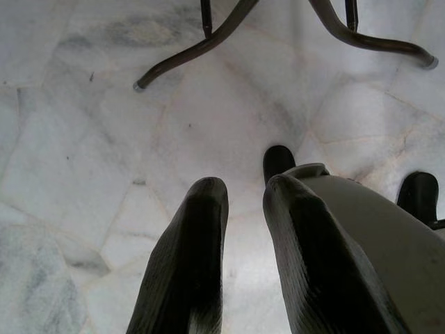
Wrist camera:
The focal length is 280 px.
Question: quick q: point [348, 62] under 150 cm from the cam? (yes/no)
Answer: yes

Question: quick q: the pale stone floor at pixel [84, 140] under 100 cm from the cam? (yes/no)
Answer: yes

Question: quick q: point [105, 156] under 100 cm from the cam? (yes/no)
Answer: yes

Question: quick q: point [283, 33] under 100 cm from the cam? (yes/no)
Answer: yes

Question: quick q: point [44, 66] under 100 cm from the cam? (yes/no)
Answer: yes

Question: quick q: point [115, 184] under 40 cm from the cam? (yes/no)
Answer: no

